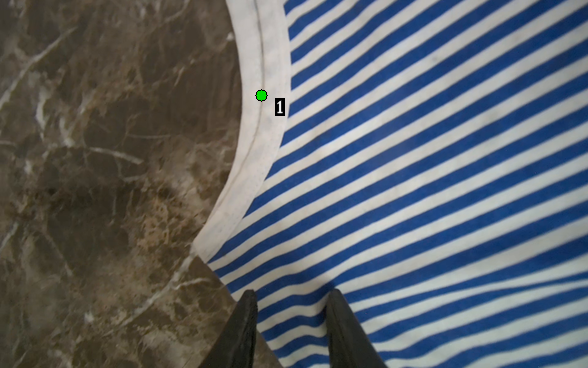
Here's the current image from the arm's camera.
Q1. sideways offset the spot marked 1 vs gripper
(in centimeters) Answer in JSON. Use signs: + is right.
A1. {"right_cm": -1.4}

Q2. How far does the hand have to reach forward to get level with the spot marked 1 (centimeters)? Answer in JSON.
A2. {"answer_cm": 4.2}

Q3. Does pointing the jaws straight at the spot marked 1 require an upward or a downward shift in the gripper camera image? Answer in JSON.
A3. {"answer": "up"}

